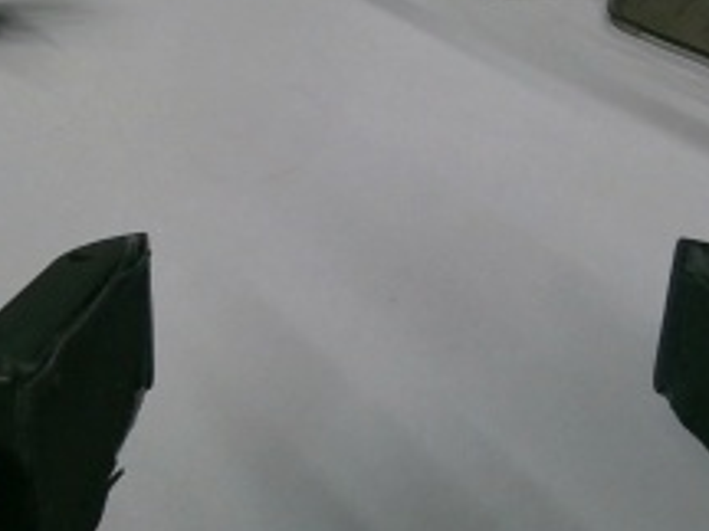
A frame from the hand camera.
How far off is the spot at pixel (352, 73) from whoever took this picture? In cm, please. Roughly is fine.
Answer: 20 cm
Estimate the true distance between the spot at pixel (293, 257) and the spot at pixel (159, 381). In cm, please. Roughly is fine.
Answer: 4 cm
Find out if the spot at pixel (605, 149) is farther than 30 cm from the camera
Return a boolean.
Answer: false
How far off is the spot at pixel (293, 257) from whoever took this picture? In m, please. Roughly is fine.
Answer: 0.17 m
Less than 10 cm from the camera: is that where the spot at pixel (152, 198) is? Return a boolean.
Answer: false
